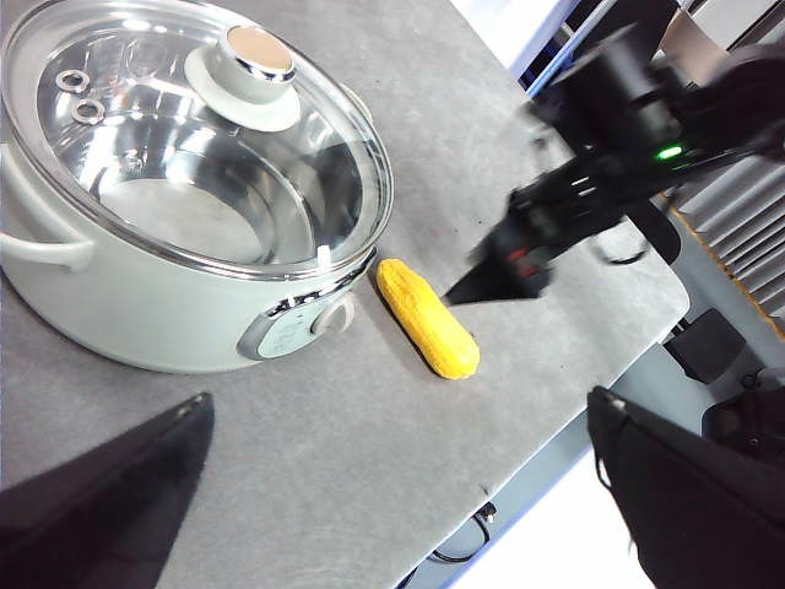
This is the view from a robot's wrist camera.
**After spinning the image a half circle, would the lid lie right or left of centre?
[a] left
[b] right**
[b] right

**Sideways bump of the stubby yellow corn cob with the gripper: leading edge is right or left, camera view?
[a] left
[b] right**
[b] right

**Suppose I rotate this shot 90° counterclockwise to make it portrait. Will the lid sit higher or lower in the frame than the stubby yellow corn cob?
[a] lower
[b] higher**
[a] lower

